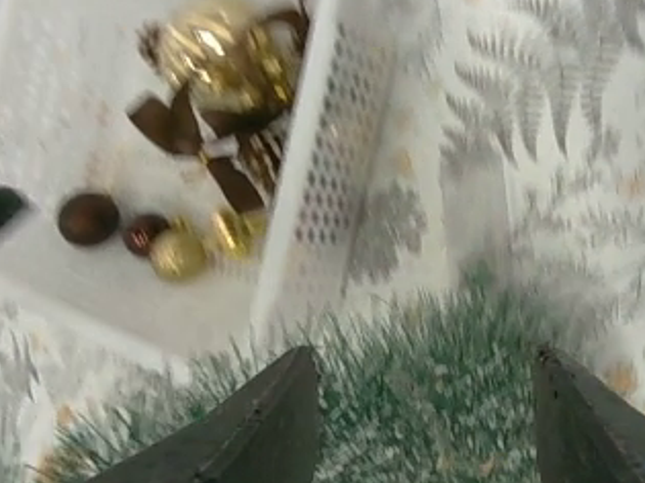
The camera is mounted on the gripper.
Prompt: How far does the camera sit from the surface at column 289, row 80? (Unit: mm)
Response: It's 476 mm away.

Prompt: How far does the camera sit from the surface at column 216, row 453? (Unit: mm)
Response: It's 96 mm away.

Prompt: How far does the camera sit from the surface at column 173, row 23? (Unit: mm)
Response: It's 538 mm away.

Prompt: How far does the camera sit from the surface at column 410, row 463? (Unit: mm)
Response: It's 271 mm away.

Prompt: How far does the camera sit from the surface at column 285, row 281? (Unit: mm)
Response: It's 428 mm away.

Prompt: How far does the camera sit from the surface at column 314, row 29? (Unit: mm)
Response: It's 418 mm away.

